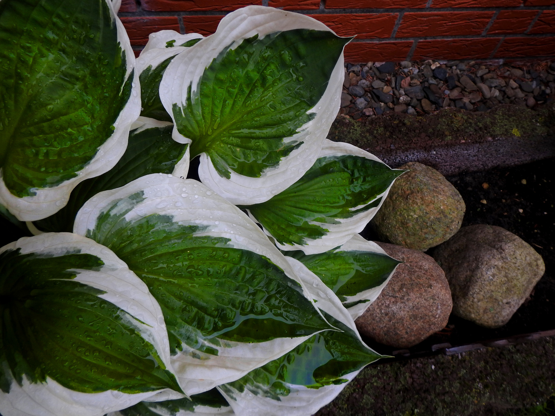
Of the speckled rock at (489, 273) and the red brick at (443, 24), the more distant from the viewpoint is the red brick.
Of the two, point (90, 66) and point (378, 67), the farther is point (378, 67).
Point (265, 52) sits 19.9 inches from the camera.
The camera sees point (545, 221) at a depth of 42.6 inches.
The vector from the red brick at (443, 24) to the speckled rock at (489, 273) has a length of 25.0 inches.
